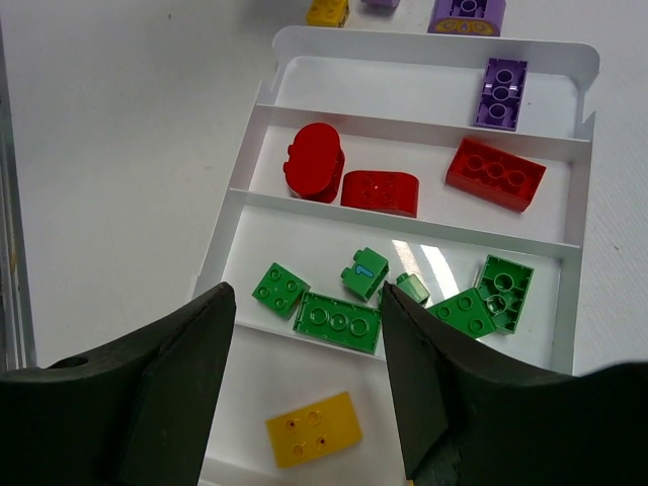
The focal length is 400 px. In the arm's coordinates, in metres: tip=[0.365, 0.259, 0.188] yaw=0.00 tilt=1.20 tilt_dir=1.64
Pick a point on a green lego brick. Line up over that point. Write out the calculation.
Green lego brick: pixel (347, 324)
Going straight down, the gripper lands at: (349, 333)
Gap right in the picture ≈ -0.001 m
Gap up in the picture ≈ 0.006 m
Picture right, in the arm's axes = (cos(yaw), sin(yaw)) = (cos(0.00), sin(0.00)) = (1.000, 0.000)
Picture up, in the arm's axes = (-sin(yaw), cos(yaw)) = (0.000, 1.000)
Move = gap right * picture right + gap up * picture up = -0.001 * (1.000, 0.000) + 0.006 * (0.000, 1.000) = (-0.001, 0.006) m
New position = tip + move = (0.365, 0.259) + (-0.001, 0.006) = (0.364, 0.265) m
Distance to move = sqrt((-0.001)^2 + 0.006^2) = 0.006 m
Lined up already (within 0.02 m)? 0.006 < 0.02, so yes
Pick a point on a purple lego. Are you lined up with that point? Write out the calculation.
Purple lego: pixel (467, 17)
Going straight down, the gripper lands at: (349, 333)
Gap right in the picture ≈ 0.106 m
Gap up in the picture ≈ 0.262 m
Picture right, in the arm's axes = (cos(yaw), sin(yaw)) = (cos(0.00), sin(0.00)) = (1.000, 0.000)
Picture up, in the arm's axes = (-sin(yaw), cos(yaw)) = (0.000, 1.000)
Move = gap right * picture right + gap up * picture up = 0.106 * (1.000, 0.000) + 0.262 * (0.000, 1.000) = (0.106, 0.262) m
New position = tip + move = (0.365, 0.259) + (0.106, 0.262) = (0.471, 0.521) m
Distance to move = sqrt(0.106^2 + 0.262^2) = 0.283 m
Lined up (within 0.02 m)? 0.283 >= 0.02, so no
